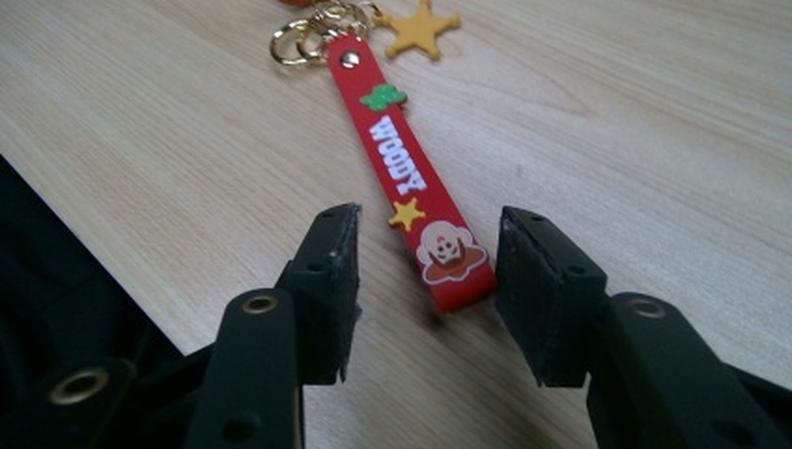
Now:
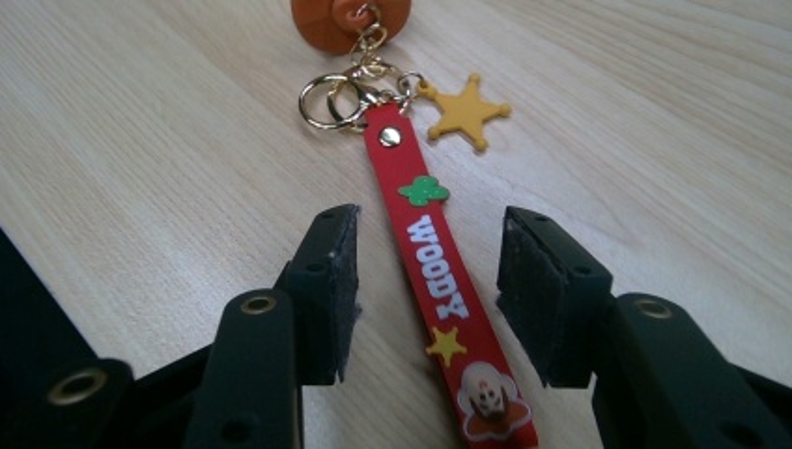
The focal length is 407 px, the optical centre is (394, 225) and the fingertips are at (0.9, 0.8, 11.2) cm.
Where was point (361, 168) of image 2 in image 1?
[329, 94]
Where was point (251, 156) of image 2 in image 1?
[234, 101]
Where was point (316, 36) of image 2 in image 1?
out of view
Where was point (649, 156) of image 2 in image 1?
[597, 35]
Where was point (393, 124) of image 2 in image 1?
[352, 49]
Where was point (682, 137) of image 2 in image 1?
[630, 12]
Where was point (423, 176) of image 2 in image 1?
[381, 85]
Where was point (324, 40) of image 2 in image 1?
out of view
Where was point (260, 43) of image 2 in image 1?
[237, 12]
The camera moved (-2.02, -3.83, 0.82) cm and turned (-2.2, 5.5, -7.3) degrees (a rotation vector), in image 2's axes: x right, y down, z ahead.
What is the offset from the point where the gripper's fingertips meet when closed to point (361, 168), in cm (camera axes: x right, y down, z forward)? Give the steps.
Same point in image 1: (329, 94)
Lens distortion: small
Corrected for the turn = (329, 94) rotated by (2.2, -5.5, 7.3) degrees = (306, 64)
Parallax in y = 64 - 168 = -104 px
Pixels from centre = 64 - 225 = -161 px
Depth = (focal length * move down - pixels from centre * move ahead) / parallax = (407 * (-3.83) - (-161) * 0.82) / (-104) = (-1558.81 - (-132.02)) / (-104) = -1426.79 / (-104) = 13.7 cm
Right of the camera = (x - centre x) * depth / focal length = (361 - 394) * 13.7 / 407 = -1.1 cm
Down from the camera = (y - centre y) * depth / focal length = (168 - 225) * 13.7 / 407 = -1.9 cm
From the fingertips = (right, down, depth) - fingertips = (-1.1, -1.9, 13.7) - (0.9, 0.8, 11.2) = (-2.0, -2.7, 2.5) cm
Between the fingers? no
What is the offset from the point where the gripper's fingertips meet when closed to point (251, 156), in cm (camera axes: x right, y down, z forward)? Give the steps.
Same point in image 1: (234, 101)
Lens distortion: small
Corrected for the turn = (234, 101) rotated by (2.2, -5.5, 7.3) degrees = (204, 55)
Parallax in y = 55 - 156 = -101 px
Pixels from centre = 55 - 225 = -170 px
Depth = (focal length * move down - pixels from centre * move ahead) / parallax = (407 * (-3.83) - (-170) * 0.82) / (-101) = (-1558.81 - (-139.4)) / (-101) = -1419.41 / (-101) = 14.1 cm
Right of the camera = (x - centre x) * depth / focal length = (251 - 394) * 14.1 / 407 = -5.0 cm
Down from the camera = (y - centre y) * depth / focal length = (156 - 225) * 14.1 / 407 = -2.4 cm
From the fingertips = (right, down, depth) - fingertips = (-5.0, -2.4, 14.1) - (0.9, 0.8, 11.2) = (-5.9, -3.2, 2.9) cm
Between the fingers? no
